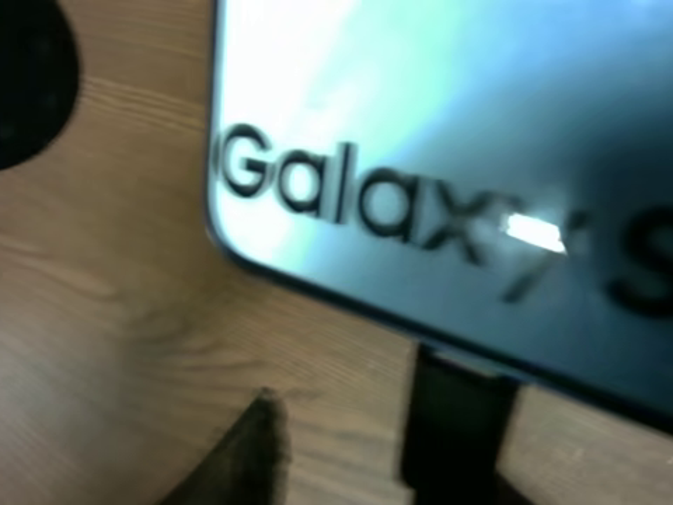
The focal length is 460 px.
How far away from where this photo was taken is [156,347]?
1.114 ft

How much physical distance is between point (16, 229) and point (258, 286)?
255 millimetres

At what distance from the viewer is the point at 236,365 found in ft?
1.031

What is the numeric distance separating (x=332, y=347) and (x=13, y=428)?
0.273 meters

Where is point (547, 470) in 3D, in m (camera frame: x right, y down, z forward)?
(0.113, 0.117, 0.238)

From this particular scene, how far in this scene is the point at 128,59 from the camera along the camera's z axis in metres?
0.421

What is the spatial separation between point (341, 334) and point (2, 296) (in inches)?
12.31

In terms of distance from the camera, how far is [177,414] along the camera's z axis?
32.1 centimetres

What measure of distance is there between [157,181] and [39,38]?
10.59 inches

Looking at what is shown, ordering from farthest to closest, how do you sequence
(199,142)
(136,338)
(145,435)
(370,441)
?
(199,142) > (136,338) > (145,435) > (370,441)

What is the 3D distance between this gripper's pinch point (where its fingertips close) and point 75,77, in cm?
11.7

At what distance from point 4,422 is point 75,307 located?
0.345 ft

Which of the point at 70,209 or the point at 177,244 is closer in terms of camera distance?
the point at 177,244

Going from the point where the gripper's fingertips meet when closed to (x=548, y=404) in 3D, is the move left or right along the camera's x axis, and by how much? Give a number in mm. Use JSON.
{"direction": "right", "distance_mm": 113}

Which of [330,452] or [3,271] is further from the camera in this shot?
[3,271]

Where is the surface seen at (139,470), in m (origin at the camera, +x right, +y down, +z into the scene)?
(-0.136, 0.151, 0.322)

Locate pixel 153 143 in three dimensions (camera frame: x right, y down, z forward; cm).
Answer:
(-15.2, -9.1, 38.6)

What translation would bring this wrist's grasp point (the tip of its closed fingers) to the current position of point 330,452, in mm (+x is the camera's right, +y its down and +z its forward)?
(-8, 88, 185)

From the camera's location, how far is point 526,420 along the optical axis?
0.810 feet

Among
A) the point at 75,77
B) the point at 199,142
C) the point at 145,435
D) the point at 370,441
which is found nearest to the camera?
the point at 75,77

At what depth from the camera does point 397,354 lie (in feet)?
0.915

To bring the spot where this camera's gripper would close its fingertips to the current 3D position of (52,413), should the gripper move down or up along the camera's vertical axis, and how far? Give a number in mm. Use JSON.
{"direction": "down", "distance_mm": 89}

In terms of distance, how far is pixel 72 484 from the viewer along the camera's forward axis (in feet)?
1.107

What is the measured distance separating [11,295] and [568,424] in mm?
438

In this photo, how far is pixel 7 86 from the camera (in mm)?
114

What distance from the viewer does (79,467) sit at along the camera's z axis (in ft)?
1.111

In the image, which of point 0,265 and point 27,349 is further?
point 0,265
